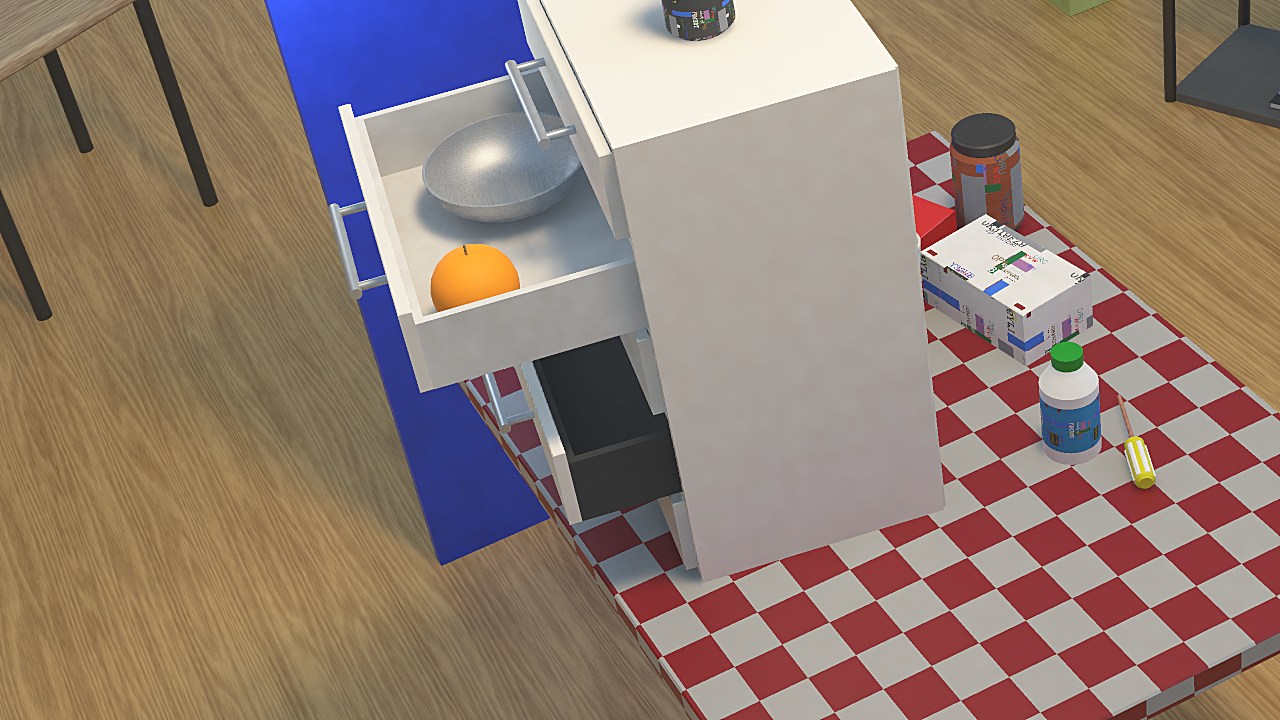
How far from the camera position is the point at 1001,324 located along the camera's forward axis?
2225 millimetres

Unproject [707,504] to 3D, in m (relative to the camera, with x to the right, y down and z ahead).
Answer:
(0.062, 0.133, 2.001)

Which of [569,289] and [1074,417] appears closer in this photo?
[569,289]

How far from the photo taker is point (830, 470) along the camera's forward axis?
2.015 metres

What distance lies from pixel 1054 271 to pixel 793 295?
1.480ft

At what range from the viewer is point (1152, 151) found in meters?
3.581

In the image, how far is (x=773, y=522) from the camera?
203.5 centimetres

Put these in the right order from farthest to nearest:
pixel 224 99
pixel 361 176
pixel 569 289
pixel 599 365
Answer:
pixel 224 99
pixel 599 365
pixel 361 176
pixel 569 289

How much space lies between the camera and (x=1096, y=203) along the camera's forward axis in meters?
3.495

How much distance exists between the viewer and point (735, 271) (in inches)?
73.10

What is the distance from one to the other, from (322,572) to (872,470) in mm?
1292

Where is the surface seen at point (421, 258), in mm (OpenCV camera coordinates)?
(-203, -94, 2021)

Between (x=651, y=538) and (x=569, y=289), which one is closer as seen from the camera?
(x=569, y=289)

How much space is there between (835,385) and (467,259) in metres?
0.351

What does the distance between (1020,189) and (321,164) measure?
85.6cm

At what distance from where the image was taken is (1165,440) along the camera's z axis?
6.903ft

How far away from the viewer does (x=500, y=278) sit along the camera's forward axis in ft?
6.158

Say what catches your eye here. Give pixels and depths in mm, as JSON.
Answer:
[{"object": "screwdriver", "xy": [1137, 456], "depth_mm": 2064}, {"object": "bowl", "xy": [501, 169], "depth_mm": 2108}]
